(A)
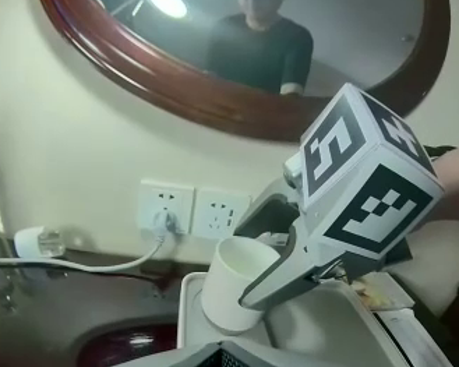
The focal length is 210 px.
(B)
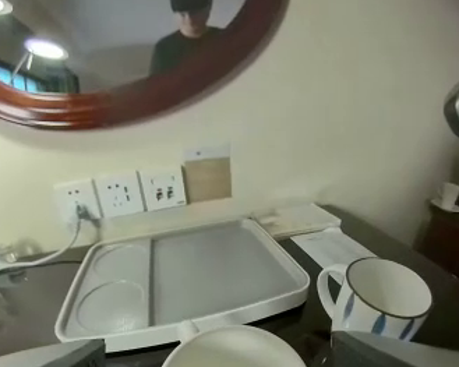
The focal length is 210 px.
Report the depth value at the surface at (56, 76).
Roughly 33.3 cm.
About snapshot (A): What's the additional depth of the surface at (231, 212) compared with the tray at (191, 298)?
11.0 cm more distance.
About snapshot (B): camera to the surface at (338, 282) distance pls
I'd estimate 26.4 cm.
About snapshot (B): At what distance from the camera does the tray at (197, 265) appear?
29.9 cm, roughly.
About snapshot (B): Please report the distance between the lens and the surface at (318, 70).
Close to 49.9 cm.
